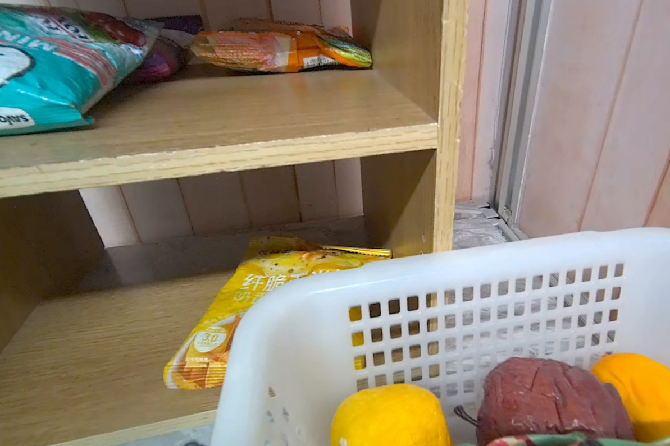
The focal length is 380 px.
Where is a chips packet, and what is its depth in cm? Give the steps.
Position in the image: (264, 46)
Edge pixels: (191, 44), (360, 47)
Apparent size = sqrt((360 - 191)^2 + (47 - 44)^2) = 169 px
Actual size: about 12.2 cm
Distance = focal length * actual size / apparent size = 380 * 12.2 / 169 = 27.4 cm
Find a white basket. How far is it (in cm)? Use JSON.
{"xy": [668, 296], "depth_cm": 22.1}
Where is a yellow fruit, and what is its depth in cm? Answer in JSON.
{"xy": [391, 443], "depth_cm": 16.2}
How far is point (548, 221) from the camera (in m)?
0.48
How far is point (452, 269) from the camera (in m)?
0.20
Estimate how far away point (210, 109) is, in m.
0.21
